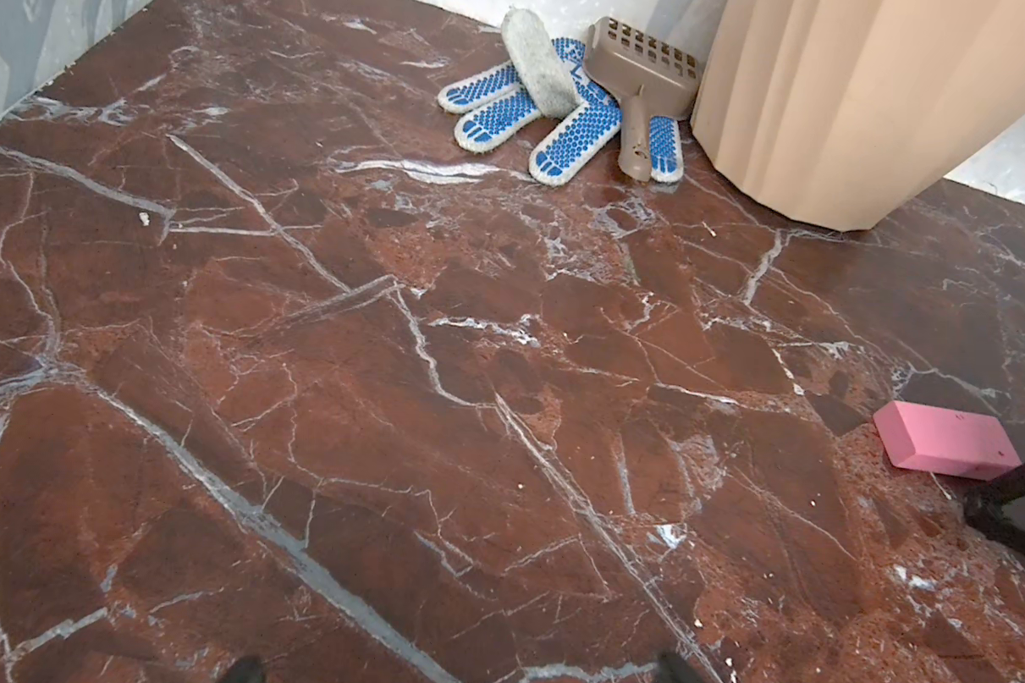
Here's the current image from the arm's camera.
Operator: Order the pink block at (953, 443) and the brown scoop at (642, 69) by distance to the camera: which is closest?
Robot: The pink block.
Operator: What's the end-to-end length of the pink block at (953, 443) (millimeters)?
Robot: 66 mm.
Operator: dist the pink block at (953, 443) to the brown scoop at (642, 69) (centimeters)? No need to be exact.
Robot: 28 cm.
